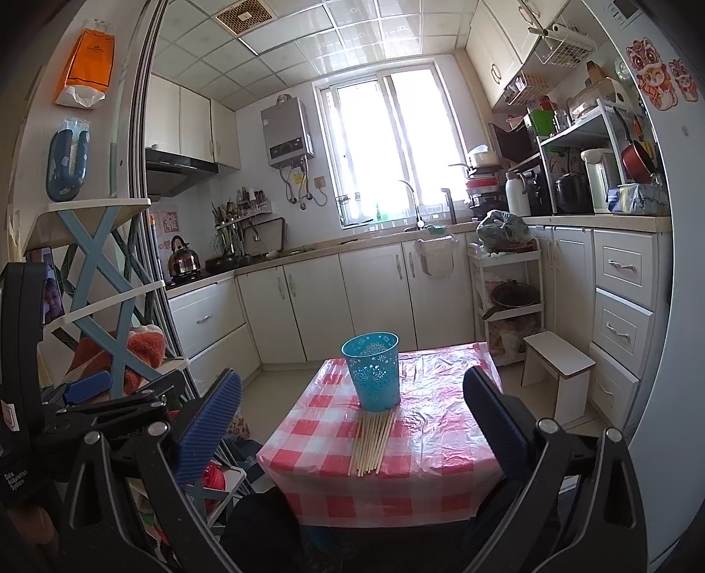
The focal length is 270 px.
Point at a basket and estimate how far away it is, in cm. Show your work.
Position in the image: (378, 361)
Endpoints: (350, 373), (398, 371)
Span in pixels = sqrt((398 - 350)^2 + (373 - 371)^2) = 48 px
Physical span ≈ 10.9 cm
Distance from the camera = focal length * physical span / span in pixels = 270 * 10.9 / 48 = 61.3 cm
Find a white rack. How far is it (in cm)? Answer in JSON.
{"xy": [478, 263], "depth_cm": 121.2}
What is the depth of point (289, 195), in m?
2.089
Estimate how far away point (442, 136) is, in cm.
181.8
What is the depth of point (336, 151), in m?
2.011
